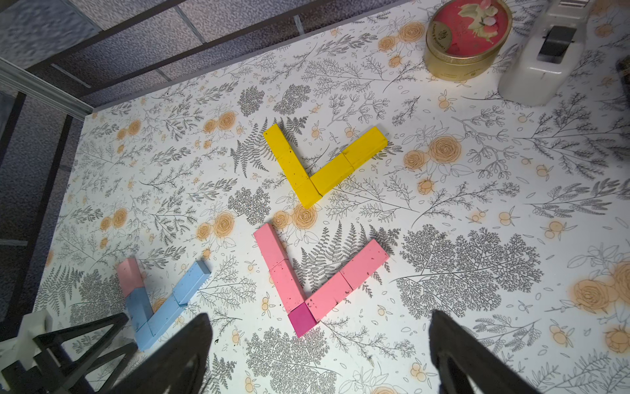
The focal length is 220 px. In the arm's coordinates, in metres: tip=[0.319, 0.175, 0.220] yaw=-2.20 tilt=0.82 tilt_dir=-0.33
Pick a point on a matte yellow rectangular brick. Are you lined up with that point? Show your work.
Matte yellow rectangular brick: at (370, 144)
Where the gripper would land if it went straight down: (368, 291)
Error right in the image: about 0.017 m
Error up in the image: about 0.191 m
Image right, in the arm's axes = (cos(yaw), sin(yaw)) = (cos(-2.20), sin(-2.20)) = (-0.589, -0.808)
Image up, in the arm's axes = (-sin(yaw), cos(yaw)) = (0.808, -0.589)
Move = error right * image right + error up * image up = 0.017 * (-0.589, -0.808) + 0.191 * (0.808, -0.589) = (0.144, -0.126) m
Target = tip + move = (0.319, 0.175) + (0.144, -0.126) = (0.463, 0.049) m
Length of the move = sqrt(0.144^2 + (-0.126)^2) = 0.191 m
Lined up (within 0.02 m)? 0.191 >= 0.02, so no
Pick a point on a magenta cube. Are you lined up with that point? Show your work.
Magenta cube: at (303, 320)
Where the gripper would land if it went straight down: (368, 291)
Error right in the image: about -0.085 m
Error up in the image: about -0.035 m
Image right, in the arm's axes = (cos(yaw), sin(yaw)) = (cos(-2.20), sin(-2.20)) = (-0.589, -0.808)
Image up, in the arm's axes = (-sin(yaw), cos(yaw)) = (0.808, -0.589)
Move = error right * image right + error up * image up = -0.085 * (-0.589, -0.808) + (-0.035) * (0.808, -0.589) = (0.022, 0.089) m
Target = tip + move = (0.319, 0.175) + (0.022, 0.089) = (0.341, 0.264) m
Length of the move = sqrt(0.022^2 + 0.089^2) = 0.092 m
Lined up (within 0.02 m)? 0.092 >= 0.02, so no
